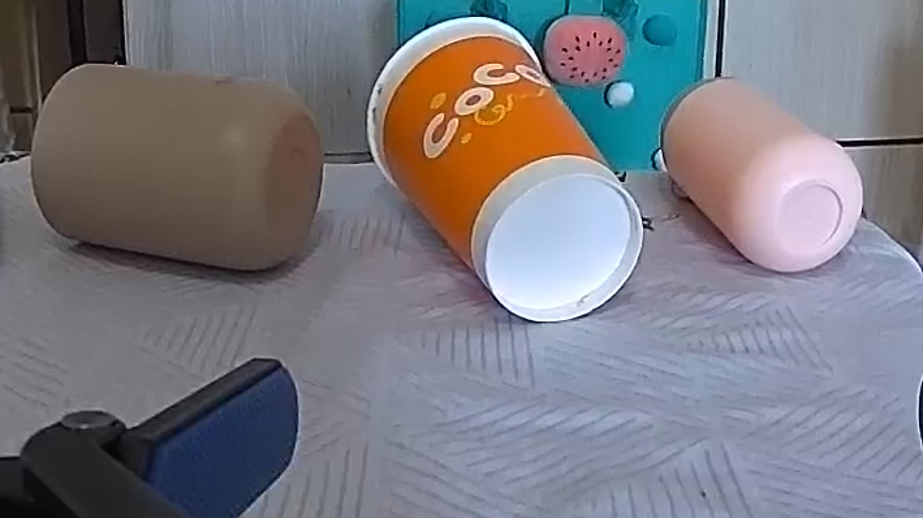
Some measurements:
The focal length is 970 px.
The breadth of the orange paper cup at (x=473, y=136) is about 0.067m.
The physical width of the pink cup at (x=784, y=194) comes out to 0.054m.
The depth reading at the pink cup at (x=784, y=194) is 0.371m.
